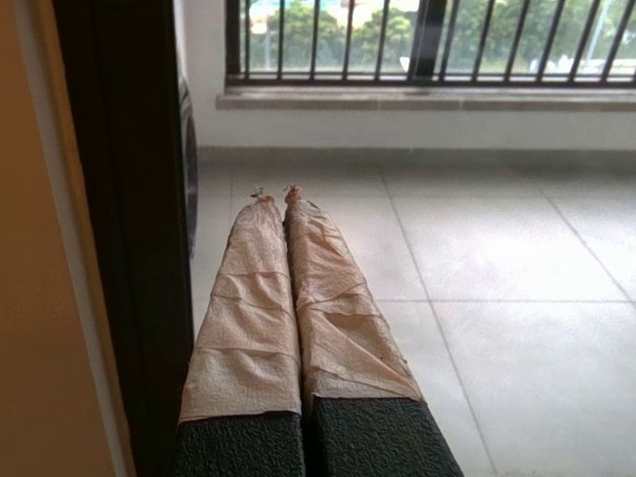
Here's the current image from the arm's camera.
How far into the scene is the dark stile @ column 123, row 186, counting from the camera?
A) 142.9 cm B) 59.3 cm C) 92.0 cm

B) 59.3 cm

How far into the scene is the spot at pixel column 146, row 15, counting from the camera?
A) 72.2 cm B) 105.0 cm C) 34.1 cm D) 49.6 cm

D) 49.6 cm

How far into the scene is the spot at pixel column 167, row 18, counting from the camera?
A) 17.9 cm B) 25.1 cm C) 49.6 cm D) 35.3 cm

C) 49.6 cm

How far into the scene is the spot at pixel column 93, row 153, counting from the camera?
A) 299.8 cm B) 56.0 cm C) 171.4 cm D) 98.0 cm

B) 56.0 cm

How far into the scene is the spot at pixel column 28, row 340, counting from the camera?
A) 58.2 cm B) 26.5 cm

A) 58.2 cm

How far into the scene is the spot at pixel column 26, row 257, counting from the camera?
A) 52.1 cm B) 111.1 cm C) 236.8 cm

A) 52.1 cm

